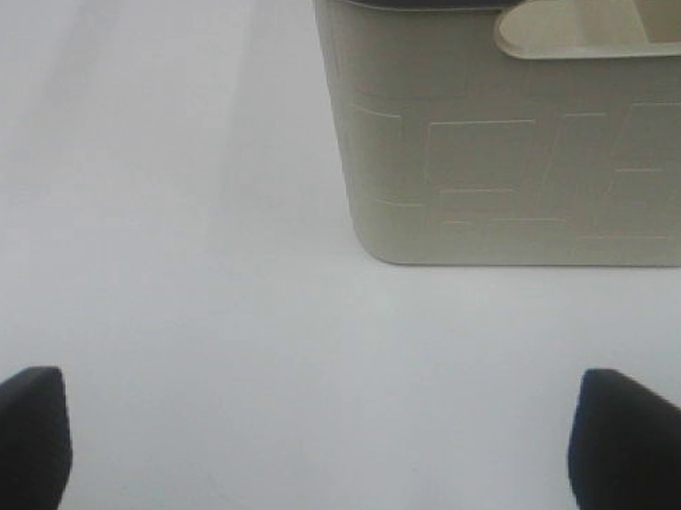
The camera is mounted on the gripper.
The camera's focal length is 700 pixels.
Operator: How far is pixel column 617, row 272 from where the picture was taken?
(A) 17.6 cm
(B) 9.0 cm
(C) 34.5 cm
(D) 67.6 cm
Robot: (C)
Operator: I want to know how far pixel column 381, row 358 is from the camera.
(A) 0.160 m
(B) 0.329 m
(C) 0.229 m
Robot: (B)
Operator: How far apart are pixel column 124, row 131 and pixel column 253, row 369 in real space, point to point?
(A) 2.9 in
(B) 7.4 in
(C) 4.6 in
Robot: (B)
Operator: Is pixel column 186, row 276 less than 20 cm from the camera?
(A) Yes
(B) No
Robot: (B)
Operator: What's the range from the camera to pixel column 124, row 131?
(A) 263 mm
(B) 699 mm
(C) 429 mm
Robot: (C)
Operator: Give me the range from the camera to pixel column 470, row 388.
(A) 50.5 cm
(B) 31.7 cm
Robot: (B)
